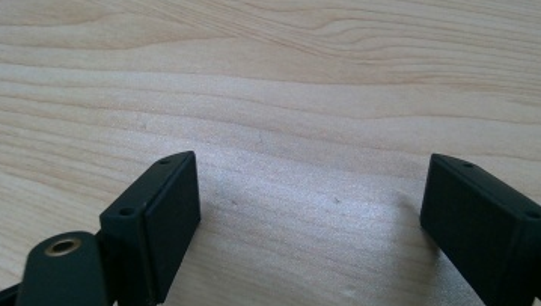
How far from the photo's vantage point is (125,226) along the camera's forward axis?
6.3 centimetres

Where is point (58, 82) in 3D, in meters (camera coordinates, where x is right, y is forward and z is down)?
(-0.085, 0.135, -0.028)

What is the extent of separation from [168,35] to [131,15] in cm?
2.2

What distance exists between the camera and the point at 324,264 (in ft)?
0.331

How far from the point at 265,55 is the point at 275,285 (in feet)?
0.299

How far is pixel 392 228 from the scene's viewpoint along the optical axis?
0.105 meters

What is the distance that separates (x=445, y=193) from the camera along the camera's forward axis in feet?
0.264

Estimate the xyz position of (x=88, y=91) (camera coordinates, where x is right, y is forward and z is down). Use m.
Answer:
(-0.072, 0.133, -0.024)

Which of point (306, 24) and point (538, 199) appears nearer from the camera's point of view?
point (538, 199)

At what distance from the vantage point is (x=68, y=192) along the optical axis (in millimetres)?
114

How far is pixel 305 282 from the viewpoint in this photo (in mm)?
99

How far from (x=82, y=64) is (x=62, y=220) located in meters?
0.067

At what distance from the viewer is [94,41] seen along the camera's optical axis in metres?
0.146

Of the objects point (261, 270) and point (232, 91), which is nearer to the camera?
point (261, 270)

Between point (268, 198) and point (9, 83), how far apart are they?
0.115 meters

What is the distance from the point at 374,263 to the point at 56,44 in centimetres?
15.5

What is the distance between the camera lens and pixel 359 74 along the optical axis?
0.133m

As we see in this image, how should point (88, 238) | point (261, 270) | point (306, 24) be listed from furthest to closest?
point (306, 24) → point (261, 270) → point (88, 238)

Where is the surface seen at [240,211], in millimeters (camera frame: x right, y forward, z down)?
(-10, 110, 20)

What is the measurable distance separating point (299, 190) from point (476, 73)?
0.091 meters

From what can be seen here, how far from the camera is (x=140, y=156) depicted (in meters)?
0.119

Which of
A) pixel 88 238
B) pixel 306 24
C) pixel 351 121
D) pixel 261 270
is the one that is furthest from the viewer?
pixel 306 24

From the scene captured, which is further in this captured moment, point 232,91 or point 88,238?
point 232,91
